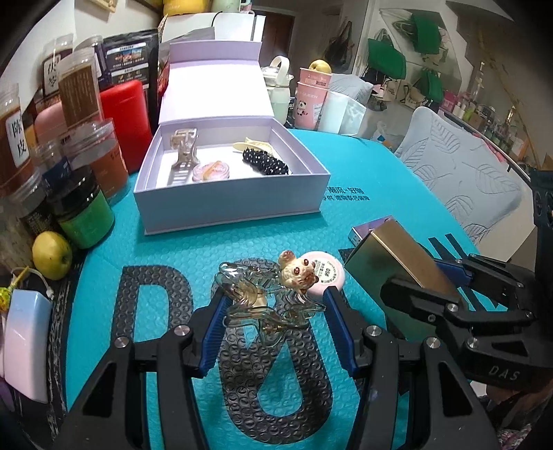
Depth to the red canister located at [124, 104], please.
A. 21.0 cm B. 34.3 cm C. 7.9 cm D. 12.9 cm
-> A. 21.0 cm
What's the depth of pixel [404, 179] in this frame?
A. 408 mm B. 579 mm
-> A. 408 mm
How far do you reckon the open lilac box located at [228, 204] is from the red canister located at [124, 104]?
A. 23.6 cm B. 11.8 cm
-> A. 23.6 cm
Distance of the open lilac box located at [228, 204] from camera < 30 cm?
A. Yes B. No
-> A. Yes
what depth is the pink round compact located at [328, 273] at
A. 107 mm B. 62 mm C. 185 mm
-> C. 185 mm
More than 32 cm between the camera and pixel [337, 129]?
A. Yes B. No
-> A. Yes
